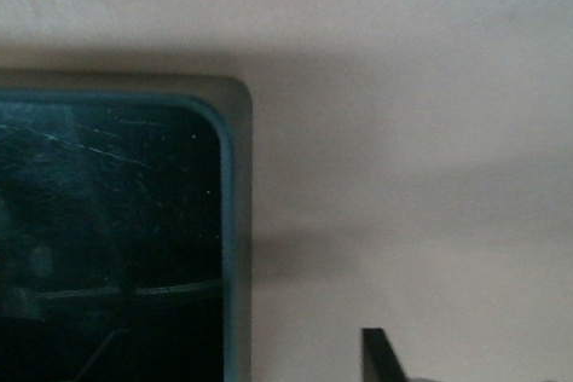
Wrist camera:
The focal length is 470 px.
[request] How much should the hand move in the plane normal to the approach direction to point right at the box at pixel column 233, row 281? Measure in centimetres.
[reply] left 0.5cm, up 2.1cm
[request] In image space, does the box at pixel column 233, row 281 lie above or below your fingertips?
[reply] above
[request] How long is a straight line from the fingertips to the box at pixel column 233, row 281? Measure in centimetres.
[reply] 2.2cm
